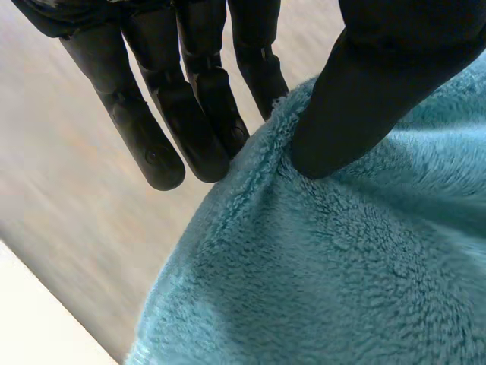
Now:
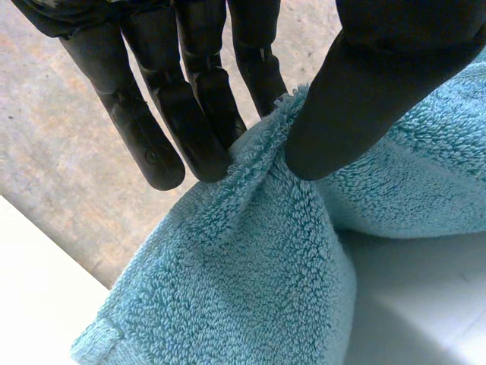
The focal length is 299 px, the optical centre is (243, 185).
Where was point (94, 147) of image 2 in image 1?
[155, 244]
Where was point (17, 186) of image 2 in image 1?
[75, 287]
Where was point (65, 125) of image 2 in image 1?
[127, 222]
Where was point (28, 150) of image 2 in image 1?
[88, 249]
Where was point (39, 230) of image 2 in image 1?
[93, 335]
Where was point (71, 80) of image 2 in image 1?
[136, 175]
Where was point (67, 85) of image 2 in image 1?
[132, 181]
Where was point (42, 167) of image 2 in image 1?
[100, 266]
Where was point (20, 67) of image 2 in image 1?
[88, 165]
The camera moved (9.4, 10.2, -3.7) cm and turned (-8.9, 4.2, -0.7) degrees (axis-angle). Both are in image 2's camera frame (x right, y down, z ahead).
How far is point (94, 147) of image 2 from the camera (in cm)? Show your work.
In image 1: (155, 244)
Lens distortion: small
With the camera's turn undone = (155, 244) rotated by (8.9, -4.2, 0.7) degrees = (132, 196)
Disparity in y = 196 − 147 = 49 px
Pixels from centre = 196 − 185 = 11 px
Depth = (focal length × move down − pixels from centre × move ahead) ÷ disparity = (299 × 10.2 − 11 × (-3.7)) ÷ 49 = (3049.8 − (-40.7)) ÷ 49 = 3090.5 ÷ 49 = 63.1 cm
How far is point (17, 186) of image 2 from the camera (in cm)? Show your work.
In image 1: (75, 287)
Lens distortion: small
With the camera's turn undone = (75, 287) rotated by (8.9, -4.2, 0.7) degrees = (51, 239)
Disparity in y = 239 − 186 = 53 px
Pixels from centre = 239 − 185 = 54 px
Depth = (focal length × move down − pixels from centre × move ahead) ÷ disparity = (299 × 10.2 − 54 × (-3.7)) ÷ 53 = (3049.8 − (-199.8)) ÷ 53 = 3249.6 ÷ 53 = 61.3 cm
